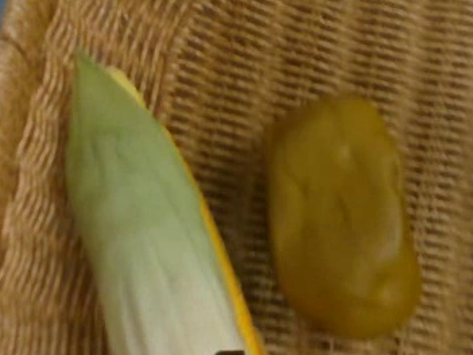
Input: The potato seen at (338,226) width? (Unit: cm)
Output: 5.0cm
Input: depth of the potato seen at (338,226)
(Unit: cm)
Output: 29.0cm
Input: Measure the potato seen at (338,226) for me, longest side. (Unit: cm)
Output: 9.0cm
